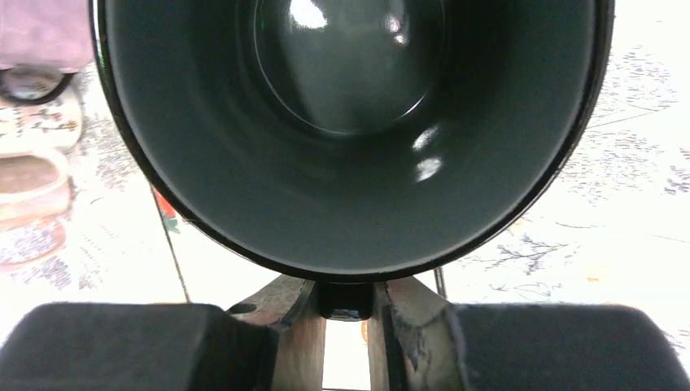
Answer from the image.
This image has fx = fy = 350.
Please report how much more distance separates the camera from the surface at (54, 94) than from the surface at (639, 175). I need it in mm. 94 mm
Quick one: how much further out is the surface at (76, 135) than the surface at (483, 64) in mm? 258 mm
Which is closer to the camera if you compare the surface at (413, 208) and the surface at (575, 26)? The surface at (575, 26)
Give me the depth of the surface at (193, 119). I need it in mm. 95 mm
